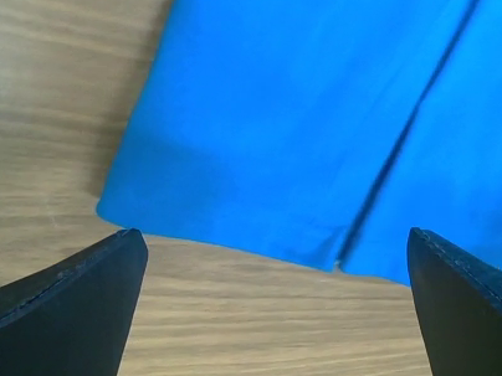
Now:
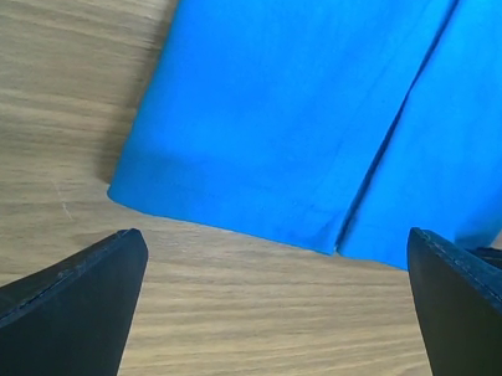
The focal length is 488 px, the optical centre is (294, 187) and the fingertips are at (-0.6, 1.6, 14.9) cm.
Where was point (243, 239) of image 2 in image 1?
[239, 253]
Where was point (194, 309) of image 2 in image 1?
[189, 322]
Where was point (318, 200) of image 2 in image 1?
[318, 215]
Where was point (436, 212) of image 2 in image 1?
[445, 227]
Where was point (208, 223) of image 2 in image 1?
[201, 240]
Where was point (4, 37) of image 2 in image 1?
out of view
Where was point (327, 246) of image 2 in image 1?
[328, 262]
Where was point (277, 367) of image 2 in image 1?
out of view
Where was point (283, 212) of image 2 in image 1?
[281, 228]
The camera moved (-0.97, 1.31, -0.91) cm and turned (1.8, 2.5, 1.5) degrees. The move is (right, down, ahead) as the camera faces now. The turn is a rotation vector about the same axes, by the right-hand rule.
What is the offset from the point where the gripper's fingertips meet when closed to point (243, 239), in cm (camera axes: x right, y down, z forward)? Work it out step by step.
Same point in image 1: (239, 253)
Lens distortion: small
Without the rotation = (239, 253) rotated by (-1.8, -2.5, -1.5) degrees = (219, 271)
Disparity in y = 271 - 239 = 32 px
Pixels from centre = 271 - 187 = 84 px
Depth = (focal length × move down - pixels from centre × move ahead) / disparity = (488 × 1.31 - 84 × (-0.91)) / 32 = (639.28 - (-76.44)) / 32 = 715.72 / 32 = 22.4 cm
Right of the camera = (x - centre x) × depth / focal length = (243 - 294) × 22.4 / 488 = -2.3 cm
Down from the camera = (y - centre y) × depth / focal length = (239 - 187) × 22.4 / 488 = 2.4 cm
Offset = (right, down, depth) - fingertips = (-2.3, 2.4, 22.4) - (-0.6, 1.6, 14.9) = (-1.7, 0.8, 7.5) cm
Would closing now pinch that exact spot? no
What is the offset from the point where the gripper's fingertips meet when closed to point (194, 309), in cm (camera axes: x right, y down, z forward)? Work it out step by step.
Same point in image 1: (189, 322)
Lens distortion: small
Without the rotation = (189, 322) rotated by (-1.8, -2.5, -1.5) degrees = (169, 343)
Disparity in y = 343 - 309 = 34 px
Pixels from centre = 343 - 187 = 156 px
Depth = (focal length × move down - pixels from centre × move ahead) / disparity = (488 × 1.31 - 156 × (-0.91)) / 34 = (639.28 - (-141.96)) / 34 = 781.24 / 34 = 23.0 cm
Right of the camera = (x - centre x) × depth / focal length = (194 - 294) × 23.0 / 488 = -4.7 cm
Down from the camera = (y - centre y) × depth / focal length = (309 - 187) × 23.0 / 488 = 5.8 cm
Offset = (right, down, depth) - fingertips = (-4.7, 5.8, 23.0) - (-0.6, 1.6, 14.9) = (-4.1, 4.2, 8.1) cm
Would closing now pinch that exact spot? no
